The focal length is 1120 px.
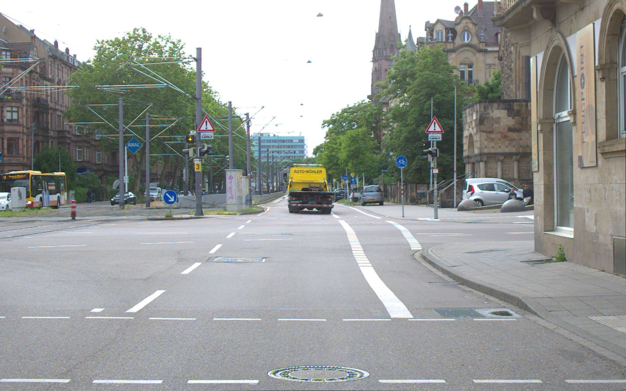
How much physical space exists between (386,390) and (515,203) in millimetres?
48125

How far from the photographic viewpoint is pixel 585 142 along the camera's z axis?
60.6 ft

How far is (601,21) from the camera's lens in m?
17.4

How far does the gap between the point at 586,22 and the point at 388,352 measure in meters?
10.1

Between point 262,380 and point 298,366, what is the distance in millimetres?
865

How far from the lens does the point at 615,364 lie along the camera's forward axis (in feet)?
29.9

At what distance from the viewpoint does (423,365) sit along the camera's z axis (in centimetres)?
932

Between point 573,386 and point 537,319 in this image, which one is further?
point 537,319

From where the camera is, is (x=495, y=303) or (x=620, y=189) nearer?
(x=495, y=303)

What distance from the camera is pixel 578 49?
18.9 m

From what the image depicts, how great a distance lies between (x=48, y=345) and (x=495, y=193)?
2183 inches

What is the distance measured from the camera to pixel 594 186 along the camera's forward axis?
708 inches

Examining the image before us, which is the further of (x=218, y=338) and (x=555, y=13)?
(x=555, y=13)

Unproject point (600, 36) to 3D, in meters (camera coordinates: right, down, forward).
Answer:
(4.48, -2.39, 17.28)

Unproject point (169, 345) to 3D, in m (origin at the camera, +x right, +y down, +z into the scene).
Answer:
(-1.30, 1.41, 10.30)

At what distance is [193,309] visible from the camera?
44.0ft

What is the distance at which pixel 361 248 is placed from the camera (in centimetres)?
2629

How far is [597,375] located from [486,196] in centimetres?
5575

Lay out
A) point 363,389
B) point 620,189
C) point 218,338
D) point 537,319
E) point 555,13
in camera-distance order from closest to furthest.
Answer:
point 363,389
point 218,338
point 537,319
point 620,189
point 555,13

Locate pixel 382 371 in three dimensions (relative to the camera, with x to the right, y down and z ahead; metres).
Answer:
(0.57, 1.42, 8.84)

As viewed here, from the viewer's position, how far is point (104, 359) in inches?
370

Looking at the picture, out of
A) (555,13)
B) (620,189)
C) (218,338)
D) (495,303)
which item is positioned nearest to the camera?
(218,338)

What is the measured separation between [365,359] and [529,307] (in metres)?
4.59
